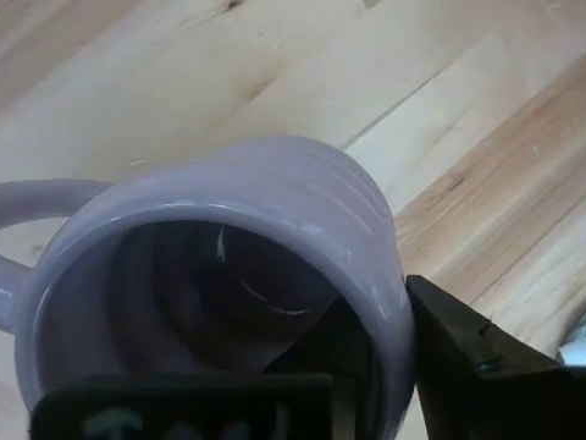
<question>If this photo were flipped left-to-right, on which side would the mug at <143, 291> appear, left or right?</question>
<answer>right</answer>
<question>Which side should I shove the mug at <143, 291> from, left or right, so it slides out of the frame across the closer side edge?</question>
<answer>right</answer>
